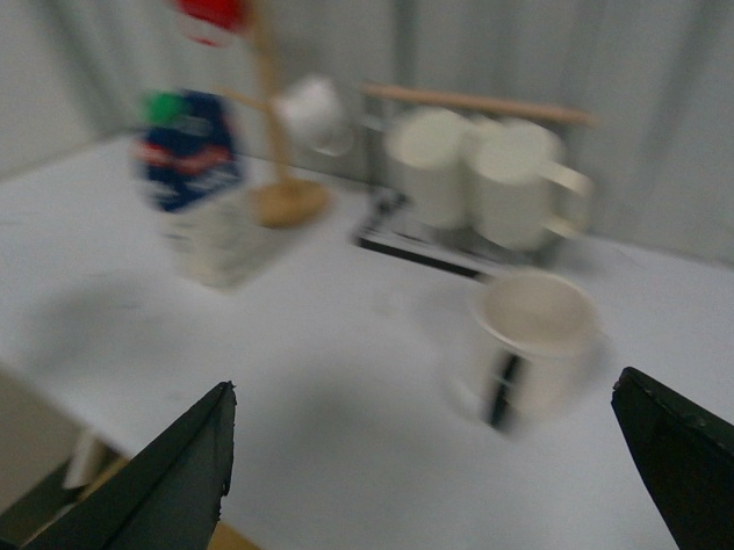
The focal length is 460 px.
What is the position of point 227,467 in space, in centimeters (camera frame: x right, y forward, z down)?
(-2.9, 9.4, 3.9)

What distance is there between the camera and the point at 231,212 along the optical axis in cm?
49.0

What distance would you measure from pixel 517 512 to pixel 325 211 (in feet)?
1.504

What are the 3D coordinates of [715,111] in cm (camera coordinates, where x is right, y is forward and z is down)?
(32.4, 42.6, -15.2)

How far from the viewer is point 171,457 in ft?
0.245

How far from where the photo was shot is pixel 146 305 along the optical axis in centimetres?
52.0

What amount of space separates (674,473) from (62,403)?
482mm

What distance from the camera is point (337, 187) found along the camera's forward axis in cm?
71.9

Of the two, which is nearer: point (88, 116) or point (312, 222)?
point (312, 222)

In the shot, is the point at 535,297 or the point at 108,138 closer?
the point at 535,297

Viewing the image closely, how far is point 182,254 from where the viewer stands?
49.1 centimetres

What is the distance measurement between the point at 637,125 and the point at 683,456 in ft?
1.583

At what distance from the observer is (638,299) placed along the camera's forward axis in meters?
0.482

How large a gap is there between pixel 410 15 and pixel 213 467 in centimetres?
53.1

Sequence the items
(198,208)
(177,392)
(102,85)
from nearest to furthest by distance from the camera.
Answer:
1. (177,392)
2. (198,208)
3. (102,85)

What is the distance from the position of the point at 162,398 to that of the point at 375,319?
21.4 centimetres

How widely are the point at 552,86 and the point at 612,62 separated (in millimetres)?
58

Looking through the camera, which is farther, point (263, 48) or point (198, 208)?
point (263, 48)

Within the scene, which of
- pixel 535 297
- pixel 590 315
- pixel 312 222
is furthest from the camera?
pixel 312 222

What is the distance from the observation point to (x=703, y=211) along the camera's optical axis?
494mm

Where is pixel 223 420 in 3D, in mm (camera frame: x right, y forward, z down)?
(-29, 93, 30)

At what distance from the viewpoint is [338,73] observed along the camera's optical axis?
0.591 metres

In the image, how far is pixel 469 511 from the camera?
32.0 centimetres
